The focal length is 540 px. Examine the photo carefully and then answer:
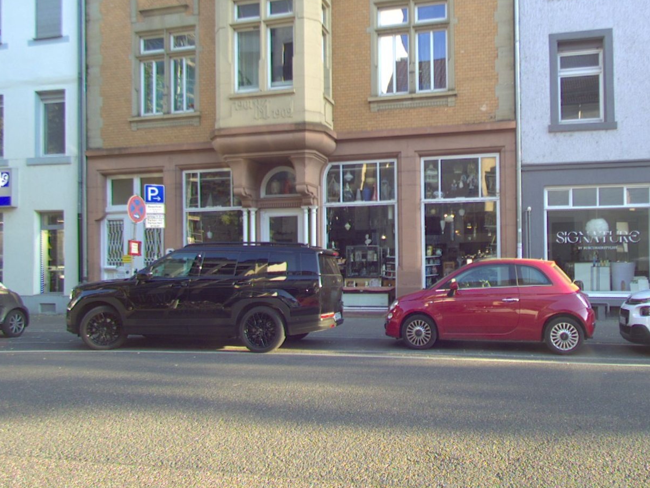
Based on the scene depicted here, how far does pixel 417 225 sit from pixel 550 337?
5.41 meters

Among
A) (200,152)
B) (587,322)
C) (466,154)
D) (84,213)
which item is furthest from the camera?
(84,213)

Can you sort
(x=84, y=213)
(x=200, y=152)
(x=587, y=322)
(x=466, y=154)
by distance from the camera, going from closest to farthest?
(x=587, y=322) → (x=466, y=154) → (x=200, y=152) → (x=84, y=213)

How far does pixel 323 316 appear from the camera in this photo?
8.71 metres

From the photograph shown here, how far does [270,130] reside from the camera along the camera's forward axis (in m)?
12.7

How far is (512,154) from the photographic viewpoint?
1215cm

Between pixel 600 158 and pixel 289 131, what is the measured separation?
281 inches

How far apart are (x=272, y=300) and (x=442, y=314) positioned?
8.99ft

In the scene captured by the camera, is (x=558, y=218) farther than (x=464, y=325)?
Yes

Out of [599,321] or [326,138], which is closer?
[599,321]

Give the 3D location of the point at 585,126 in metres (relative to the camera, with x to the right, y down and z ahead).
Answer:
(5.93, -2.59, 11.64)

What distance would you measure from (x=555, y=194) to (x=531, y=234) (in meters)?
1.09

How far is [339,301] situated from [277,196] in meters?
5.34

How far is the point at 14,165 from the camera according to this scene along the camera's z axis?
55.1 ft

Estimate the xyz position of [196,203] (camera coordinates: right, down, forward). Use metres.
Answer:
(-3.40, -1.05, 14.83)

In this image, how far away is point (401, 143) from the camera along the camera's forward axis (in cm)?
1301

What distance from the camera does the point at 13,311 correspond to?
38.9ft

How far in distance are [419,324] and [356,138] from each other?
611cm

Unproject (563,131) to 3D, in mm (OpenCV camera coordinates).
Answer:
(5475, -2504, 11811)

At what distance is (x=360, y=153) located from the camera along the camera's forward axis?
13.4 m

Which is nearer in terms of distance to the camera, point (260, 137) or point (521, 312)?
point (521, 312)

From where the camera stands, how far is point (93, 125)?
15856mm

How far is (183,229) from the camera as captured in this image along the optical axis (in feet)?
49.5
